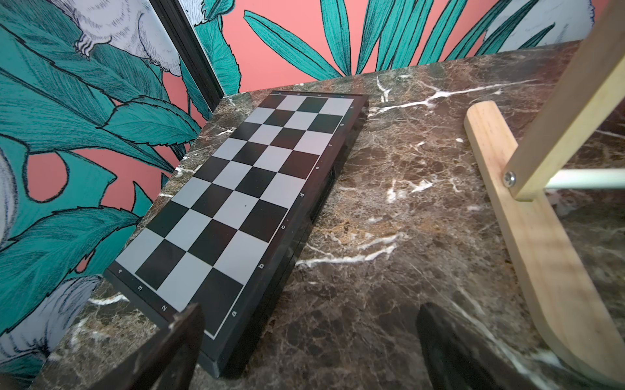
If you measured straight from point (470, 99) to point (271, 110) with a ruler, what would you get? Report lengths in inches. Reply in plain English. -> Looks like 9.6 inches.
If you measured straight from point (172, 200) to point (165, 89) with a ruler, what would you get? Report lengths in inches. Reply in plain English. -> Looks like 9.1 inches.
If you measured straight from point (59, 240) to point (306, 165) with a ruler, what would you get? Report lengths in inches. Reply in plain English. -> Looks like 10.5 inches.
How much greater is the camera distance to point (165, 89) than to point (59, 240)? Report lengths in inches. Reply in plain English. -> That's about 5.1 inches.
